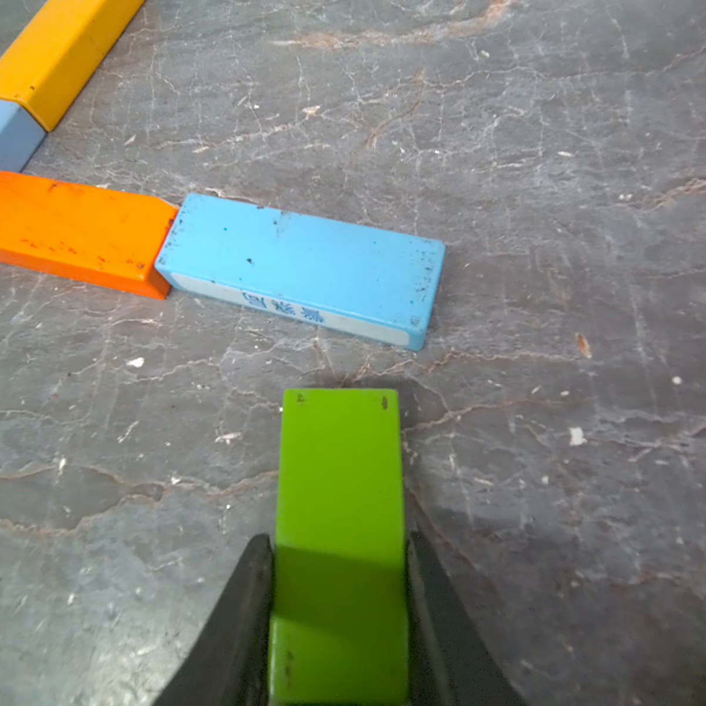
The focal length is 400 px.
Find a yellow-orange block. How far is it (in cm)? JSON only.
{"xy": [40, 75], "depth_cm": 16.5}
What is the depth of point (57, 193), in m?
0.141
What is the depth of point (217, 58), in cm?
17.8
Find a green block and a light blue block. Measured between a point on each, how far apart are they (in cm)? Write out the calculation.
Green block: at (338, 616), depth: about 8.3 cm
Light blue block: at (350, 277), depth: about 11.5 cm
Gap in the image plane: about 7.1 cm
Depth gap = 11.5 - 8.3 = 3.2 cm
Straight-line distance = sqrt(gap in the image plane^2 + depth gap^2) = sqrt(7.1^2 + 3.2^2) = 7.8 cm
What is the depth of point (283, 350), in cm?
12.5
